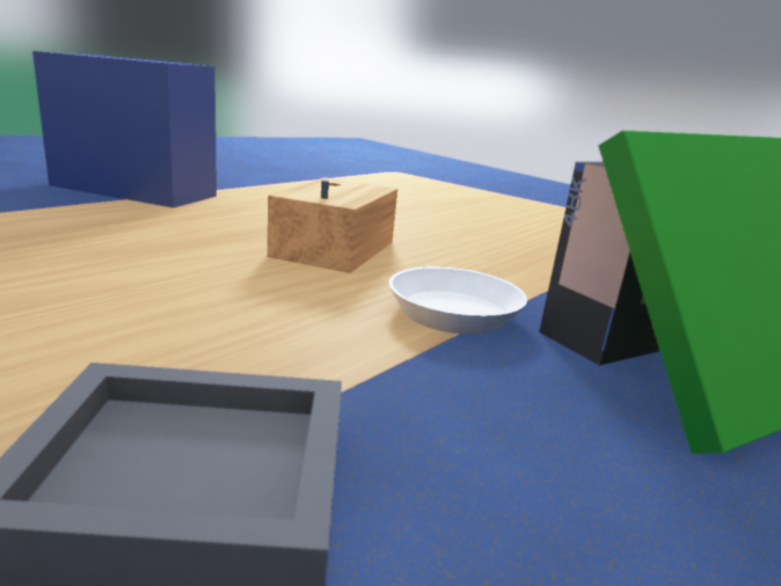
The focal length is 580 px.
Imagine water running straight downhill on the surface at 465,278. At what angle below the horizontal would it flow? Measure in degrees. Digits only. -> 61
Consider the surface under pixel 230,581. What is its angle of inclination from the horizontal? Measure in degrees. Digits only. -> 90
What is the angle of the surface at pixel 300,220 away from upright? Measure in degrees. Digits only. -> 0
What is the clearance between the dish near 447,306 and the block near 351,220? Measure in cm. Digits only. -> 4.0
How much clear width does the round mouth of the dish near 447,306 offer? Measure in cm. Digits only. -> 6.5
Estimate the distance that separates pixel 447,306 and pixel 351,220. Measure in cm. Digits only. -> 7.7
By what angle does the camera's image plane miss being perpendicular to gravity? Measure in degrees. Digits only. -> 70
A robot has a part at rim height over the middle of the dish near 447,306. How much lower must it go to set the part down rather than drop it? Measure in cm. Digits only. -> 1.1
